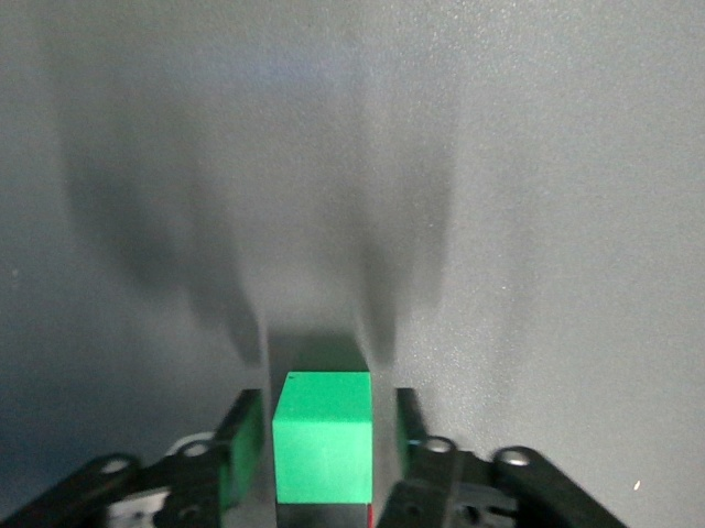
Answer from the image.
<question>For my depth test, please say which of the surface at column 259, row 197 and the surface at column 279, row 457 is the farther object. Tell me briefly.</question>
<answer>That's the surface at column 259, row 197.</answer>
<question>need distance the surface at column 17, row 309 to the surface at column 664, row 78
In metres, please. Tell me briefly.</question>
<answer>Somewhere around 0.258 m.</answer>
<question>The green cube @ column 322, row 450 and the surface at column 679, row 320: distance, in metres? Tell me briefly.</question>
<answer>~0.147 m</answer>
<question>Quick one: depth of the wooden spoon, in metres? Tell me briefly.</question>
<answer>I can't answer that: there isn't a wooden spoon in the photo.</answer>
